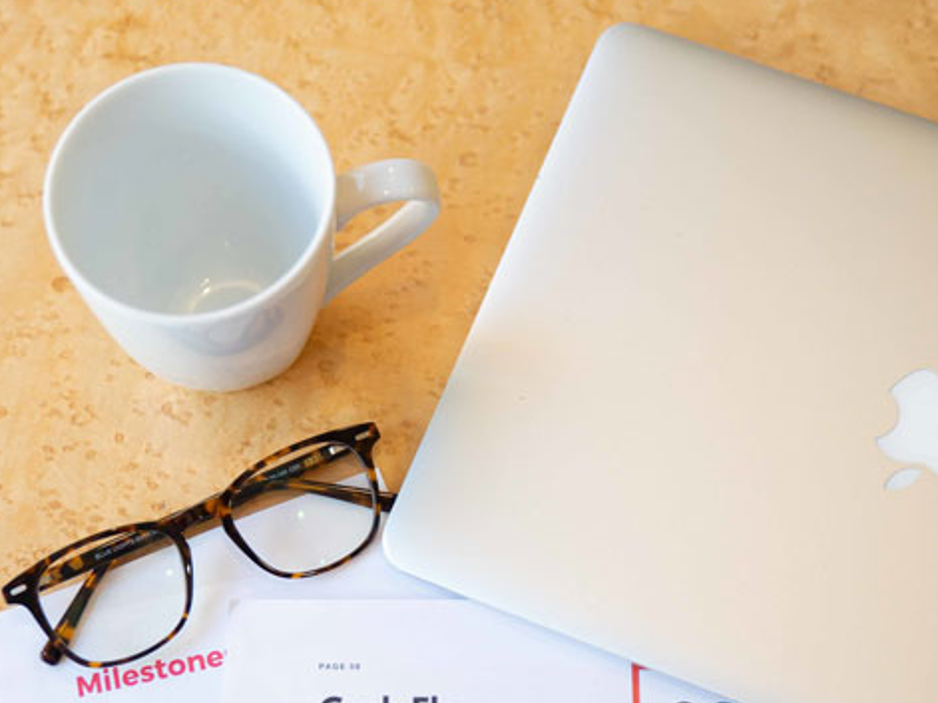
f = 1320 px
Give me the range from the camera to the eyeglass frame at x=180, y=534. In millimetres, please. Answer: 446
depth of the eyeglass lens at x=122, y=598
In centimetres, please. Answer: 44.9
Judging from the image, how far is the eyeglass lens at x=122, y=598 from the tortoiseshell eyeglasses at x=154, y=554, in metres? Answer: 0.018
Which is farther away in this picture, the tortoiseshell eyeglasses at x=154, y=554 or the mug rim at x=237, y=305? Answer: tortoiseshell eyeglasses
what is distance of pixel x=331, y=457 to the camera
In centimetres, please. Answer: 45.2
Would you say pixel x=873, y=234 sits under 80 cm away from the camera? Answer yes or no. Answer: Yes
